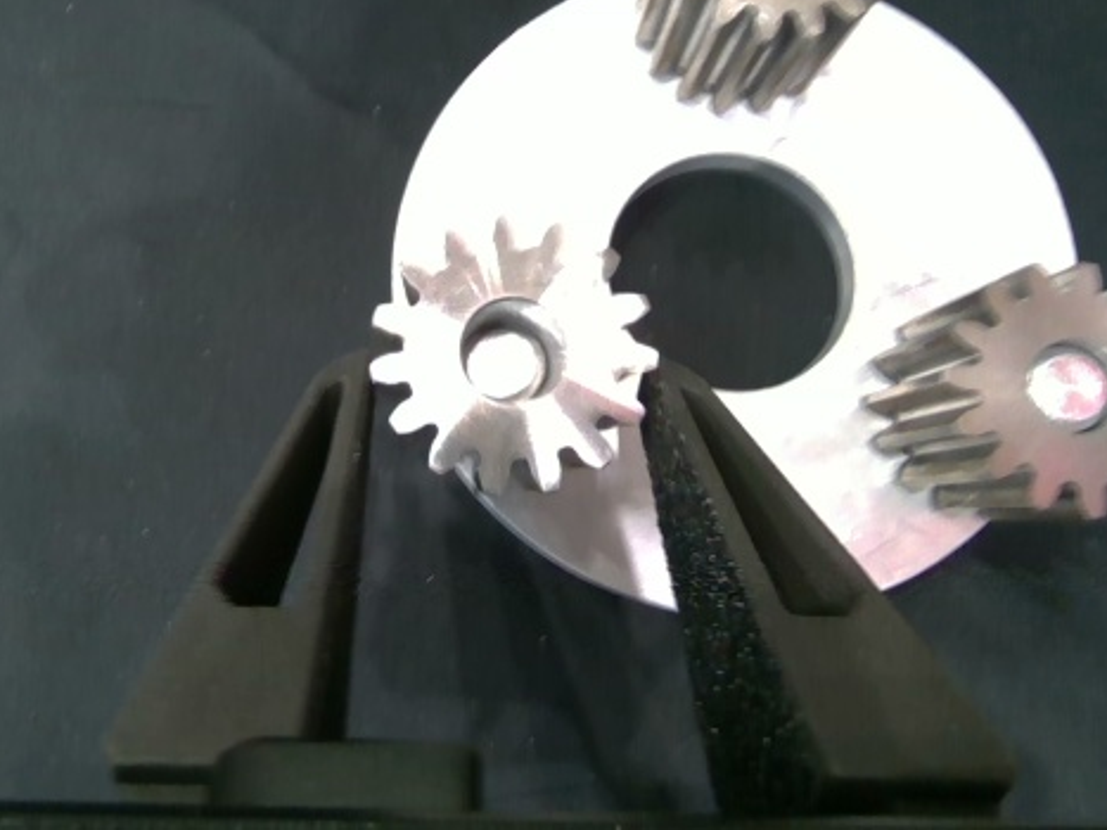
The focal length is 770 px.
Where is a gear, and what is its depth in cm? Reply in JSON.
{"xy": [522, 364], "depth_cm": 12.1}
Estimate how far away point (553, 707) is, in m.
0.153
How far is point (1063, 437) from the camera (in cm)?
12.3
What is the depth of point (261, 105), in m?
0.173
